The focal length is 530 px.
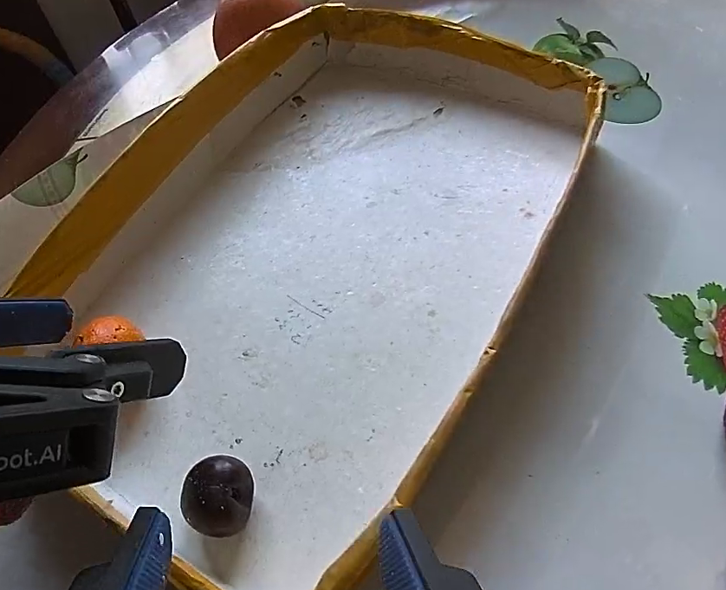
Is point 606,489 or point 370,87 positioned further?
point 370,87

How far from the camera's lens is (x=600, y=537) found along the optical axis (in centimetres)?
15.8

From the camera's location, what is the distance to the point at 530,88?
27.9cm

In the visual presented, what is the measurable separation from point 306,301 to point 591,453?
13.0 centimetres

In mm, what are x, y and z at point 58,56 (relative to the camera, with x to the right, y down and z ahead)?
(-684, -606, 1037)

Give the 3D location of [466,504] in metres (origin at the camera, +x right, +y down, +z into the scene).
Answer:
(0.037, 0.070, 0.171)

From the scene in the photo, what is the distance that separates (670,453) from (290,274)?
0.176 meters

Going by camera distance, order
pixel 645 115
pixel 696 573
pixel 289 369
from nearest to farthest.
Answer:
pixel 696 573 → pixel 289 369 → pixel 645 115

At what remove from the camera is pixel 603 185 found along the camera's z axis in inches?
10.04

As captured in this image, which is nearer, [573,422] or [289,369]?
[573,422]

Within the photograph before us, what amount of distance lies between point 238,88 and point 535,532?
264mm

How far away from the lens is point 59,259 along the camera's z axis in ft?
0.716

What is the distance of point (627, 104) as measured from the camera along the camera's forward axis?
28.5 centimetres

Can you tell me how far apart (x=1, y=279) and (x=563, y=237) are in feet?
0.941

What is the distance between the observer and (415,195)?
258mm

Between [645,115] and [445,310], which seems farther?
[645,115]

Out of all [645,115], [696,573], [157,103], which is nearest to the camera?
[696,573]

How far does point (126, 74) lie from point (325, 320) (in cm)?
41.1

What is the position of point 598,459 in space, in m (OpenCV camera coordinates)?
(0.088, 0.056, 0.176)

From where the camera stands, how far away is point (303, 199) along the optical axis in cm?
26.5

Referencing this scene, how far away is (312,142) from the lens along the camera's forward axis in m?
0.291

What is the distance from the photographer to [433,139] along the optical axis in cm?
28.2

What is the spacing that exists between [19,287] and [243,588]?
0.162m
